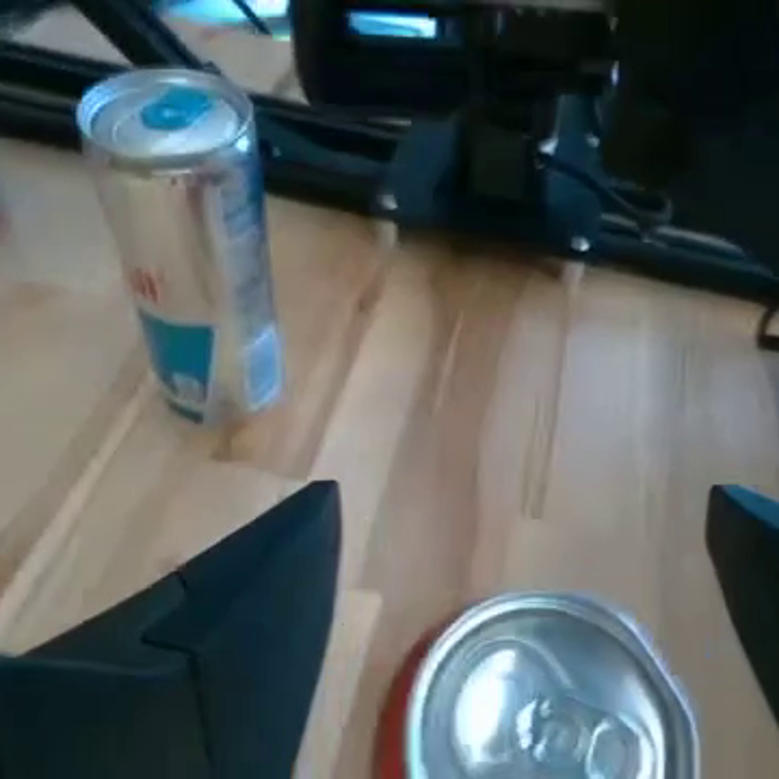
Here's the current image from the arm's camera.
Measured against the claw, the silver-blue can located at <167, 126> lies left.
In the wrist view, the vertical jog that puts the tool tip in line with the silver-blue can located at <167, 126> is 5.7 cm up.
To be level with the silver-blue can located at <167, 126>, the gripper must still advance 13.4 cm.
